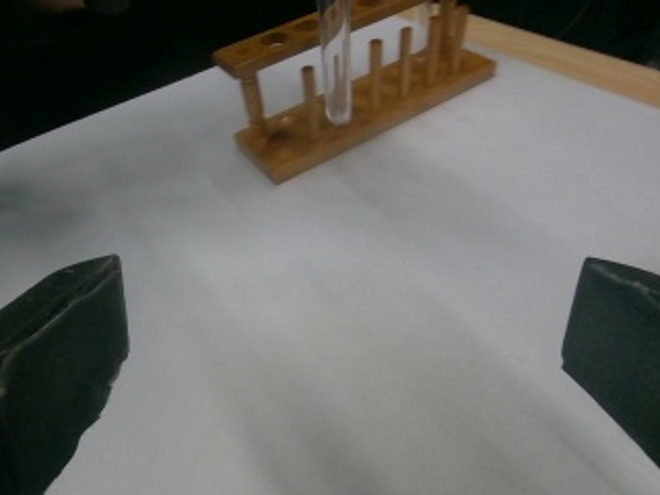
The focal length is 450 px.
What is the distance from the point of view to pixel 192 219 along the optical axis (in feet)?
1.067

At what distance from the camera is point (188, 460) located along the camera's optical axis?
21.0 cm

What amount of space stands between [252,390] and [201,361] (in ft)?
0.117

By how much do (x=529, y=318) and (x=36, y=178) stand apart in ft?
1.313

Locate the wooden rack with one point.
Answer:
(357, 93)

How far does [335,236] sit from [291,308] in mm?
63

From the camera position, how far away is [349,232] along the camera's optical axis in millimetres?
305

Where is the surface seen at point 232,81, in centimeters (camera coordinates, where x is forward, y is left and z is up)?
(46.5, 10.3, 17.5)

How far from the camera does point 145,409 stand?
0.229 meters

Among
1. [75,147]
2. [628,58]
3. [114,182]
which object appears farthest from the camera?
[628,58]

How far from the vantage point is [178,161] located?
37.6 centimetres

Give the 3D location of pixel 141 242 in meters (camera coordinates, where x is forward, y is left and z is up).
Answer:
(0.312, 0.136, 0.004)

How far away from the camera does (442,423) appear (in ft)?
0.710

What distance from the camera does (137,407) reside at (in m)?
0.229

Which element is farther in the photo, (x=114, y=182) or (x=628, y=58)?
(x=628, y=58)

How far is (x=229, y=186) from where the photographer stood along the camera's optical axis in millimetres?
347

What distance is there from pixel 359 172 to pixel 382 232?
0.066 meters
